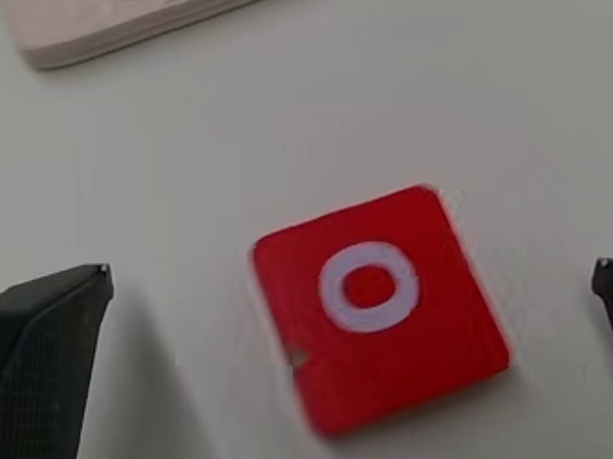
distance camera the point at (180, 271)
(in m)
I'd say 0.111 meters.

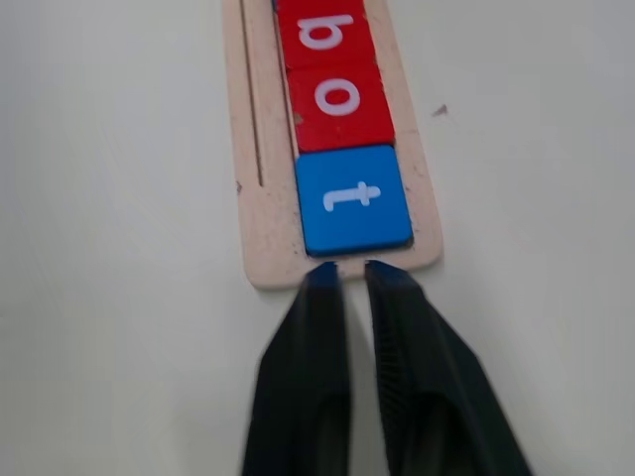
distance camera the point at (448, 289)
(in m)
I'd say 0.116 meters.

